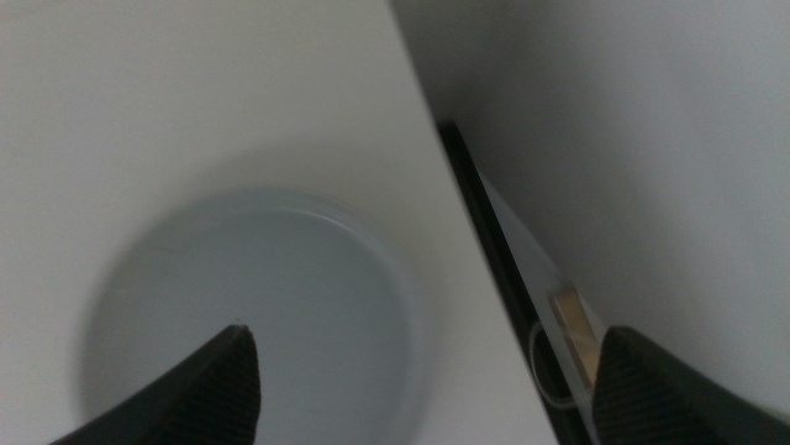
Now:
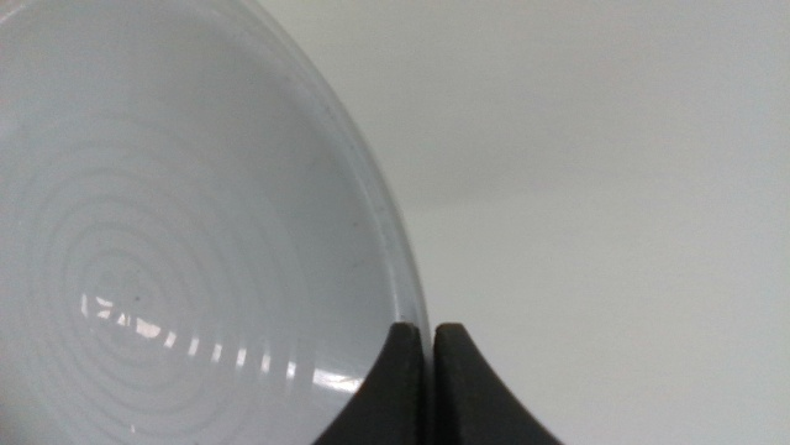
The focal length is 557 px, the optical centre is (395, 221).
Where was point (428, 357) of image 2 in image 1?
on the gripper
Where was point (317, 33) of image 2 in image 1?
out of view
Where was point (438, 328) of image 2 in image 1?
on the gripper
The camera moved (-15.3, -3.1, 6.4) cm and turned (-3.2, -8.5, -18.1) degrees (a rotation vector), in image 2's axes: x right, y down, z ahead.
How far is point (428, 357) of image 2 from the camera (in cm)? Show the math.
Same point in image 1: it moves with the camera, so can't triangulate
Estimated depth ≈ 11.6 cm
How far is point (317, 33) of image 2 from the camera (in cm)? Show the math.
Same point in image 1: out of view, so can't triangulate
Estimated depth ≈ 29.5 cm
